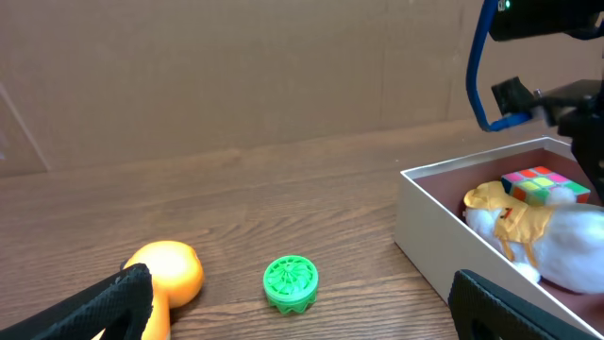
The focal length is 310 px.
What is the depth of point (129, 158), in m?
0.579
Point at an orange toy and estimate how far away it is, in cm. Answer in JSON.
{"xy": [168, 256], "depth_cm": 27.2}
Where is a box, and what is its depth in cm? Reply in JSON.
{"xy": [441, 245], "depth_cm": 26.1}
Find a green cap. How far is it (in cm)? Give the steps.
Location: (290, 274)
Edges: (290, 255), (290, 311)
Size in the image = 311 - 255 = 56 px
Physical size ≈ 5.2 cm
Distance = focal length · physical size / size in the image = 310 · 5.2 / 56 = 28.8 cm
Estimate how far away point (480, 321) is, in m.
0.080
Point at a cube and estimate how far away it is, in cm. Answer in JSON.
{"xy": [529, 183], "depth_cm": 32.3}
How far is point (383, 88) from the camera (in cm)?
58.6
